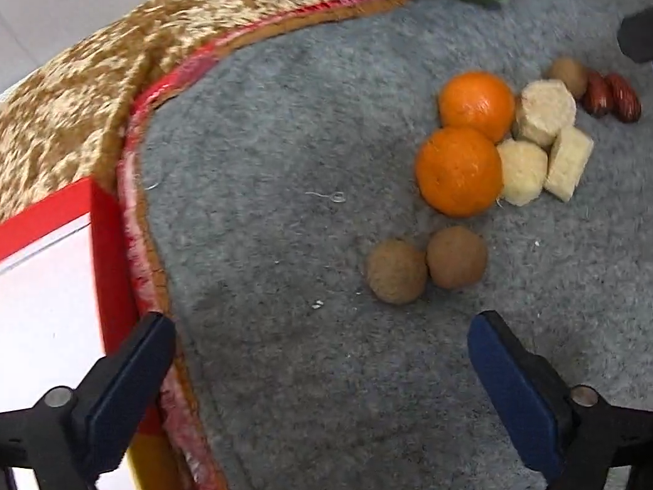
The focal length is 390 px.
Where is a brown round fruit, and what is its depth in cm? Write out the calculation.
Location: (397, 267)
Opposite edges: (396, 239), (396, 304)
Size in the image = 304 − 239 = 65 px
Real size ≈ 2.3 cm
Depth = focal length × real size / size in the image = 390 × 2.3 / 65 = 13.8 cm
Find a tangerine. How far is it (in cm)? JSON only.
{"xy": [456, 168], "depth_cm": 13.6}
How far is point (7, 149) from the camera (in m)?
0.216
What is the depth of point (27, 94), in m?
0.244
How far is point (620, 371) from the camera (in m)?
0.101
